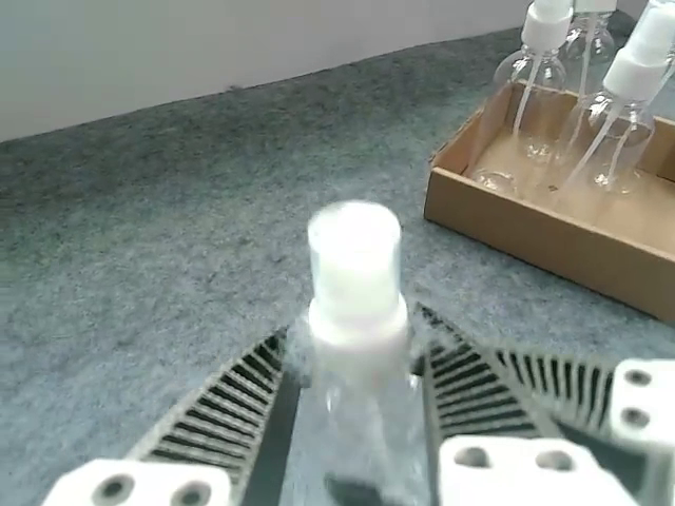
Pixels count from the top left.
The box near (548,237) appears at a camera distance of 270 millimeters.
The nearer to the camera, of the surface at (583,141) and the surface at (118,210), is the surface at (583,141).
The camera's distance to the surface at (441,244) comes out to 301 millimeters.
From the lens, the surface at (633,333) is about 258 millimeters away.
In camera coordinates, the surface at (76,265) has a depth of 282 millimeters.
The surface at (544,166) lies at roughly 357 millimeters from the camera.
